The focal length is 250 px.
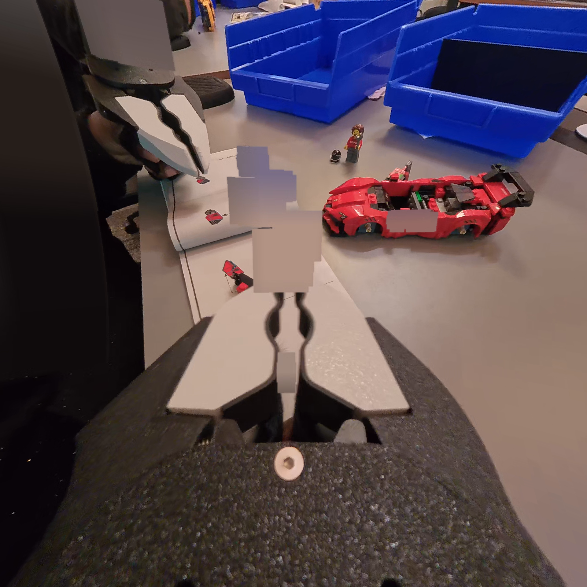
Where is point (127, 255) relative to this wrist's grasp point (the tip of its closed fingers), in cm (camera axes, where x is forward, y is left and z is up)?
(12.7, 18.1, 3.3)

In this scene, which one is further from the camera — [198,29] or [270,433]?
[198,29]

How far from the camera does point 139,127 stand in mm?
209

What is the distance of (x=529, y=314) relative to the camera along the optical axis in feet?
0.634

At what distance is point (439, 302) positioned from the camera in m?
0.203

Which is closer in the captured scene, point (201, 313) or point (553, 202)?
point (201, 313)

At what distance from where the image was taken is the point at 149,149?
220mm

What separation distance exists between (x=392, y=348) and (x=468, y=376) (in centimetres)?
12.8

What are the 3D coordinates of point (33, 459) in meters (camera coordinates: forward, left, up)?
(0.185, 0.195, -0.125)

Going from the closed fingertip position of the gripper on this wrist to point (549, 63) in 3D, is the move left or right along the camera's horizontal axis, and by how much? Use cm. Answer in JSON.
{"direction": "right", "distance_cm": 34.0}

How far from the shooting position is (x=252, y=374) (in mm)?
73

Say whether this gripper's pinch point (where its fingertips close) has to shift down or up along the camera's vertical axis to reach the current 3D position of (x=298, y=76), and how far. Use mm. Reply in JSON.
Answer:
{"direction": "up", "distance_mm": 465}

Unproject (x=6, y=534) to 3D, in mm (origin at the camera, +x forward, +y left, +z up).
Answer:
(177, 207, -174)

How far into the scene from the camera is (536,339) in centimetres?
18.2

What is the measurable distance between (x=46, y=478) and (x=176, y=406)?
237 mm

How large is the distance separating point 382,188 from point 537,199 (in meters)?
0.178

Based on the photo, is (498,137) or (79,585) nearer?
(79,585)

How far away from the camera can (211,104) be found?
1.515 feet

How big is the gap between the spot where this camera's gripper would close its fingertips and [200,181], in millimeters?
241

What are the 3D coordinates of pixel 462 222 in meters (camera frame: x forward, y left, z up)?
(0.223, -0.153, 0.064)

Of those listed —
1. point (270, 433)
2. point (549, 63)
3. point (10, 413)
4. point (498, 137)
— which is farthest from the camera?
point (549, 63)

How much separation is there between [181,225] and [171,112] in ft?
0.342

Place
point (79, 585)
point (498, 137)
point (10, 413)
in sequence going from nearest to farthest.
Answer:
1. point (79, 585)
2. point (10, 413)
3. point (498, 137)

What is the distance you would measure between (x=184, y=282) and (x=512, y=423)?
26.0cm

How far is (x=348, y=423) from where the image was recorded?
2.37 inches

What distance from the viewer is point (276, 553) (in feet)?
0.129

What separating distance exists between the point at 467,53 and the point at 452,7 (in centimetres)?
42.8
